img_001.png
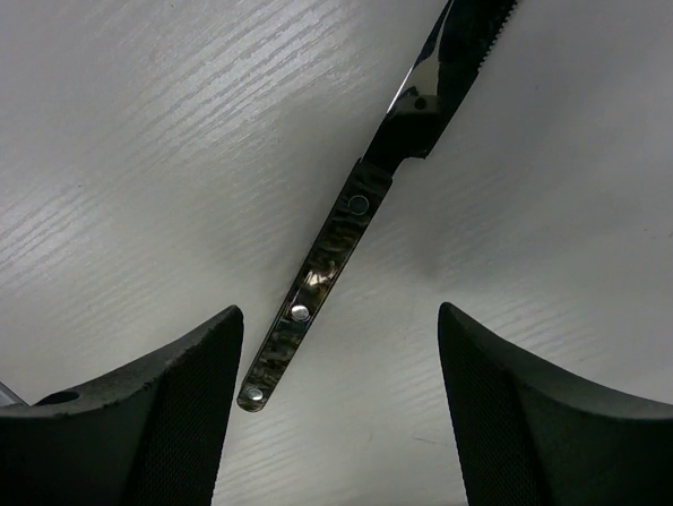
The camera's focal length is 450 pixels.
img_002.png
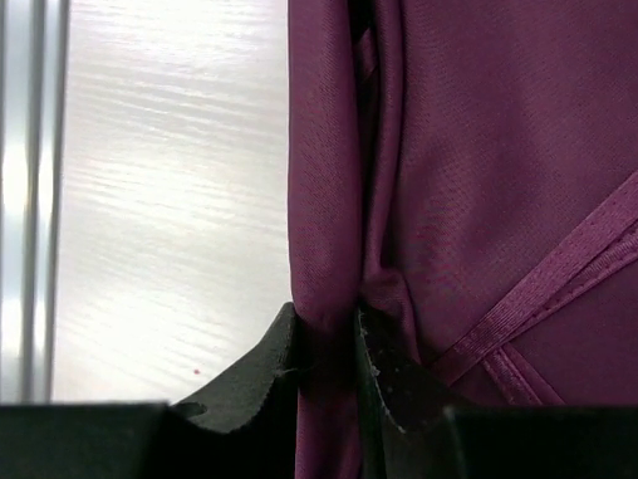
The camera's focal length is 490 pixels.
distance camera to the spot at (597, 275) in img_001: 149 mm
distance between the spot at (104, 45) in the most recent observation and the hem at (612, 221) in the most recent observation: 194 mm
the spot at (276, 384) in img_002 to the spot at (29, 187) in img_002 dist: 197 mm
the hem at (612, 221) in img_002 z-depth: 111 mm
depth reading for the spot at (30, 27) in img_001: 130 mm
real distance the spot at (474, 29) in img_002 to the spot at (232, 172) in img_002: 91 mm
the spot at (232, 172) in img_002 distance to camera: 175 mm
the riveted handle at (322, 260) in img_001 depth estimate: 151 mm
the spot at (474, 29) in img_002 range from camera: 123 mm
